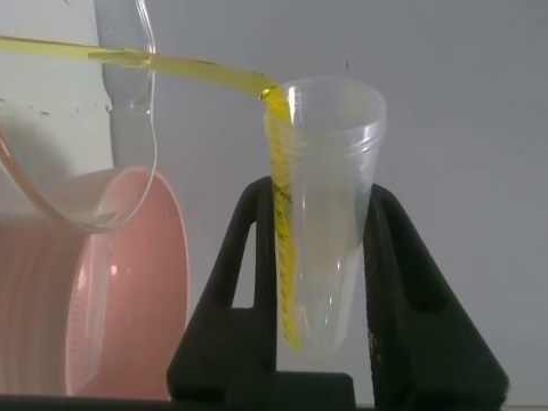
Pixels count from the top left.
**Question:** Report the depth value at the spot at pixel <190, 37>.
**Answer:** 28.8 centimeters

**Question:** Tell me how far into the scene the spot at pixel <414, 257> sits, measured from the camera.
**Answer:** 9.1 centimeters

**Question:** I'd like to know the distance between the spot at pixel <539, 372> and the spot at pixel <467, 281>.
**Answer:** 13.1 centimeters

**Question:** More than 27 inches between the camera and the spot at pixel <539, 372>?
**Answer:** no

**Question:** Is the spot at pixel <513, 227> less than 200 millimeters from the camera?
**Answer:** no

